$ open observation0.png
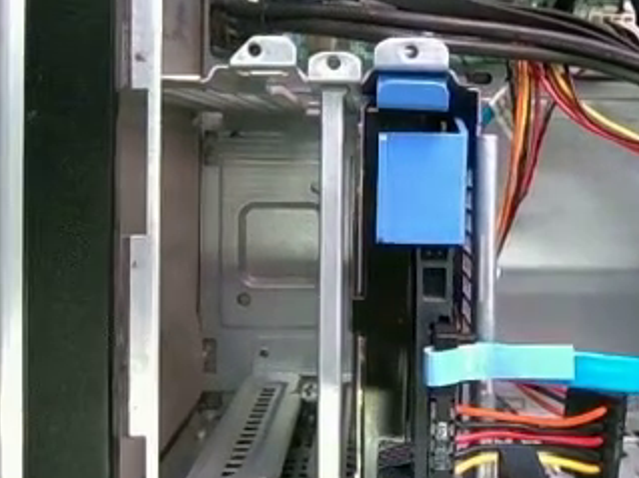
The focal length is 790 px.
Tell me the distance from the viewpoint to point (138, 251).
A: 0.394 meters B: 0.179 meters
B

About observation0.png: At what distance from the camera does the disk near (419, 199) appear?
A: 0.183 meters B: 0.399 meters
A

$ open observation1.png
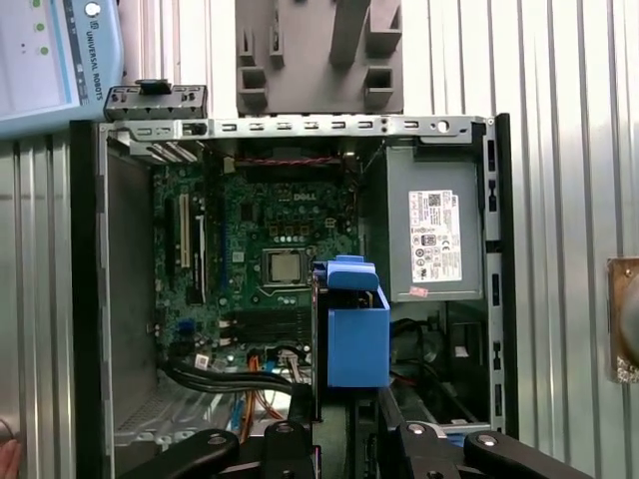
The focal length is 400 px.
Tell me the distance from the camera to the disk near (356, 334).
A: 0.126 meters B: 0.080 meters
A

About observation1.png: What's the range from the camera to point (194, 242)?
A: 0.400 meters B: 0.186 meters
A

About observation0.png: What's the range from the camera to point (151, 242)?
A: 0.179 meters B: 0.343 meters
A

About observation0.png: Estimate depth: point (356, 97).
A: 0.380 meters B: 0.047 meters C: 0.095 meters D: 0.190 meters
D

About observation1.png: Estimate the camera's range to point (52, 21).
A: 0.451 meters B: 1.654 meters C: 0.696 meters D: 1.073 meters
A

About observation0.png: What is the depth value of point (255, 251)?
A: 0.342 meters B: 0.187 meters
A

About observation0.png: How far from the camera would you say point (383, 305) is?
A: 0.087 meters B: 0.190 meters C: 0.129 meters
B

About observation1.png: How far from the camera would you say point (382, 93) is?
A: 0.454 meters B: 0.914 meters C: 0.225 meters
A

